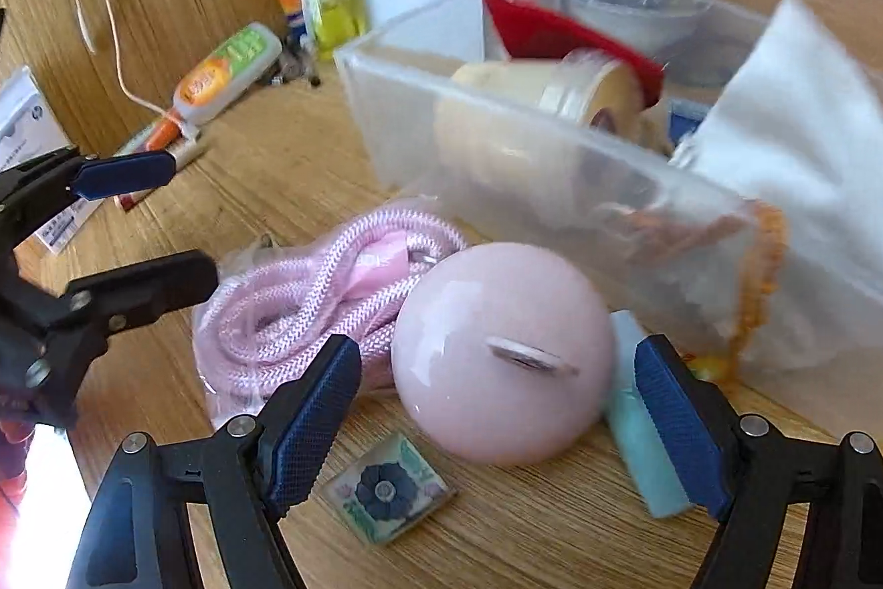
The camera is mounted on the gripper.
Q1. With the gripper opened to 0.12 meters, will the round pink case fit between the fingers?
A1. Yep

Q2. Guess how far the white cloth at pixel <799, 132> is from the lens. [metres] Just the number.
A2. 0.07

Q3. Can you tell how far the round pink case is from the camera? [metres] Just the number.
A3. 0.09

